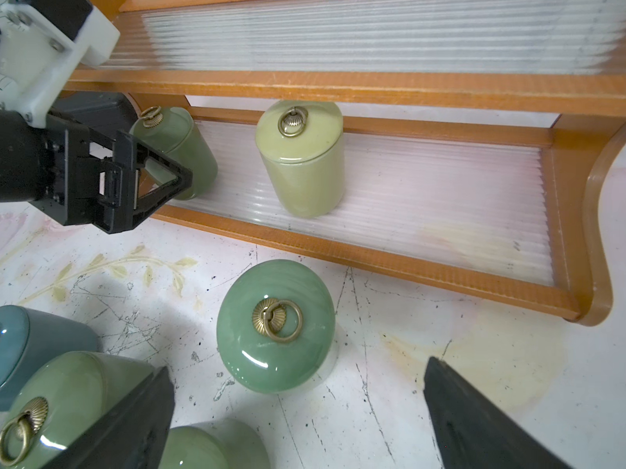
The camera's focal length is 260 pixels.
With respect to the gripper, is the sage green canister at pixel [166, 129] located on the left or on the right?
left
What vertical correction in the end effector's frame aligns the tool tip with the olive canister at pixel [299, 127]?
0.061 m up
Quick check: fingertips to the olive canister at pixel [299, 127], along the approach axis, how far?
0.165 m
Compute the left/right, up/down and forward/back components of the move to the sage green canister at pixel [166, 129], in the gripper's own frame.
0.136 m left; 0.053 m up; 0.220 m forward
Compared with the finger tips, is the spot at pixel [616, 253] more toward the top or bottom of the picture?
top
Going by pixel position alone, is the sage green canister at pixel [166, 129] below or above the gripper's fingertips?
above
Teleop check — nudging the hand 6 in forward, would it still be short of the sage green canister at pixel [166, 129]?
yep
